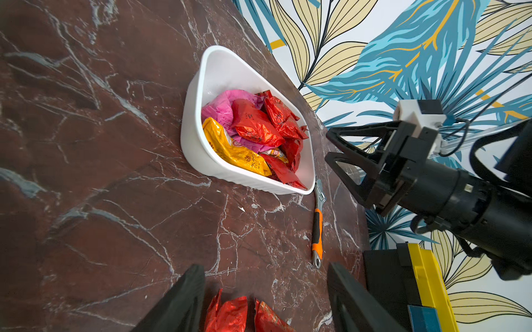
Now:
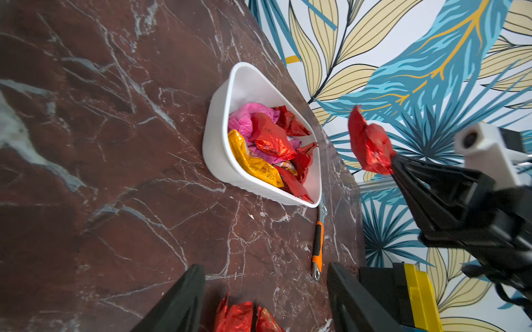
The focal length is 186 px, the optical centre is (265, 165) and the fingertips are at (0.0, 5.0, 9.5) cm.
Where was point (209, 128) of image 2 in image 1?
[185, 120]
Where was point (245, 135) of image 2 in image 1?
[226, 124]
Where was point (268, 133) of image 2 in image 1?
[249, 118]
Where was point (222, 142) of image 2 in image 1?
[196, 131]
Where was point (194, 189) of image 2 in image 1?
[174, 186]
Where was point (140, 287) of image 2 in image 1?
[119, 292]
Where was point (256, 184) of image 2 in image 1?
[241, 175]
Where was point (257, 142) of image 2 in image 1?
[238, 129]
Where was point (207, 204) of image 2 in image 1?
[191, 200]
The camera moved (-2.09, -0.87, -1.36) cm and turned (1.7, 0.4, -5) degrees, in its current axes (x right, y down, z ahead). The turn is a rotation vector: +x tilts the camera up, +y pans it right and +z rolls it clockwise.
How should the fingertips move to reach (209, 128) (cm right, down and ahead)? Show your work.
Same point in image 1: (185, 120)
Lens distortion: small
With the camera's turn undone = (185, 120) rotated by (-1.7, -0.4, 5) degrees = (188, 119)
Shift in x = 188 − 209 = -21 px
Pixels from centre = 188 − 265 = -77 px
Depth = (focal length × move right − pixels from centre × move ahead) ÷ shift = (186 × (-2.09) − (-77) × (-1.36)) ÷ (-21) = (-388.74 − 104.72) ÷ (-21) = -493.46 ÷ (-21) = 23.5 cm
Right of the camera ≈ -7.0 cm
Down from the camera ≈ -4.3 cm
From the fingertips = (right, down, depth) − fingertips = (-7.0, -4.3, 23.5) − (0.0, 5.0, 9.5) = (-7.0, -9.3, 14.0) cm
If I closed now, would that point be between the fingertips? no
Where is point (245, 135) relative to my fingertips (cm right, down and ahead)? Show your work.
Same point in image 1: (226, 124)
Lens distortion: small
With the camera's turn undone = (226, 124) rotated by (-1.7, -0.4, 5) degrees = (228, 126)
Shift in x = 228 − 245 = -17 px
Pixels from centre = 228 − 265 = -37 px
Depth = (focal length × move right − pixels from centre × move ahead) ÷ shift = (186 × (-2.09) − (-37) × (-1.36)) ÷ (-17) = (-388.74 − 50.32) ÷ (-17) = -439.06 ÷ (-17) = 25.8 cm
Right of the camera ≈ -2.7 cm
Down from the camera ≈ -3.8 cm
From the fingertips = (right, down, depth) − fingertips = (-2.7, -3.8, 25.8) − (0.0, 5.0, 9.5) = (-2.7, -8.8, 16.3) cm
If I closed now, would that point be between the fingertips? no
